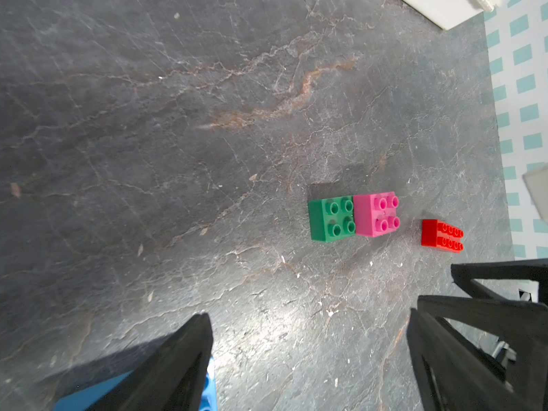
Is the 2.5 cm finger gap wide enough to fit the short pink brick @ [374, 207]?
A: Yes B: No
B
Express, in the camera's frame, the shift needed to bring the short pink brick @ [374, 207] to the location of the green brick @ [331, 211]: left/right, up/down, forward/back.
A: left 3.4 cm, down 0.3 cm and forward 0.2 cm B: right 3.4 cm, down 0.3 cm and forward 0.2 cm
A
